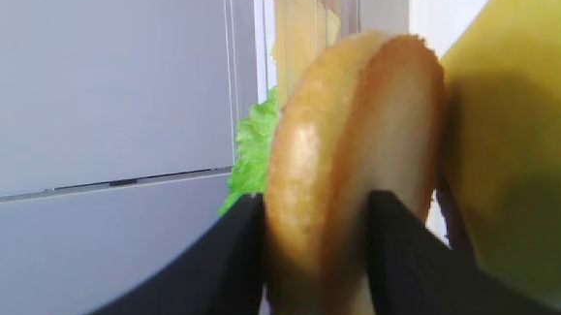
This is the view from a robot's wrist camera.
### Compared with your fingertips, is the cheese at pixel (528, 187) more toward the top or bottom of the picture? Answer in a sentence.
The cheese at pixel (528, 187) is nearer the top of the picture than the fingertips.

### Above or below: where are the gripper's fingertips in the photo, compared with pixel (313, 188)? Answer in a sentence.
The gripper's fingertips appear below pixel (313, 188) in the photo.

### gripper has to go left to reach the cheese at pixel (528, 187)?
no

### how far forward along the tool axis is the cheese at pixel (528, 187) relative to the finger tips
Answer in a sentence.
Ignoring sideways offset, the cheese at pixel (528, 187) is ahead of the fingertips along the gripper's pointing direction by 0.4 inches.

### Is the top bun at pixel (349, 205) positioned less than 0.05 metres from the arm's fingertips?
yes

